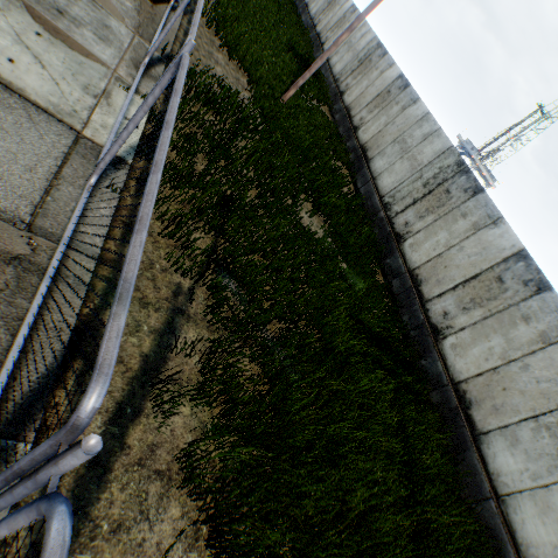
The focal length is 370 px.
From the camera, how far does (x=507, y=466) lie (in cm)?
730

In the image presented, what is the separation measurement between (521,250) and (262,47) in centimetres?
1189

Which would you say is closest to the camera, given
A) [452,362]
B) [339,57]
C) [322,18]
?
[452,362]

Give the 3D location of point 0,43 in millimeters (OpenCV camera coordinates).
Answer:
(-3544, -3016, 5033)

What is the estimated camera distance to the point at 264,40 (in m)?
14.5

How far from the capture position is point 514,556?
21.7 feet

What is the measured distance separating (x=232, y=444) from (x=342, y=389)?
2.09 meters

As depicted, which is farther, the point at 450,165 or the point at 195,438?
the point at 450,165

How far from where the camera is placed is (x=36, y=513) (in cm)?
127

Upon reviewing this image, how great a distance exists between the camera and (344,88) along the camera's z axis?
19344 mm

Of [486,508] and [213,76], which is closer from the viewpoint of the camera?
[486,508]

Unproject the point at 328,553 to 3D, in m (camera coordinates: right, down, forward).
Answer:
(0.59, 3.21, 4.32)

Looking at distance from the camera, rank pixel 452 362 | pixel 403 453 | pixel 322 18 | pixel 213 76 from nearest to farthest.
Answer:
pixel 403 453 < pixel 452 362 < pixel 213 76 < pixel 322 18

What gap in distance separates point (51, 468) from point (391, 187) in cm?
1368

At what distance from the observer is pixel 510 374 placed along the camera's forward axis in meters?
7.96

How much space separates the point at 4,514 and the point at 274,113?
38.1 ft

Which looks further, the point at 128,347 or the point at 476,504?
the point at 476,504

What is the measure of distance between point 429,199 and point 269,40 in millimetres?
10175

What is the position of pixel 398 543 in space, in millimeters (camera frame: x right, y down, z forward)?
(1733, 3797, 5252)

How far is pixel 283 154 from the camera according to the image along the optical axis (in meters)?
9.45

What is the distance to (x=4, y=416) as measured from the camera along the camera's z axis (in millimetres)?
3006

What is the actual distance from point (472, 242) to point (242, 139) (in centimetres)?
672

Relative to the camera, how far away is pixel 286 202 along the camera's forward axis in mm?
9437
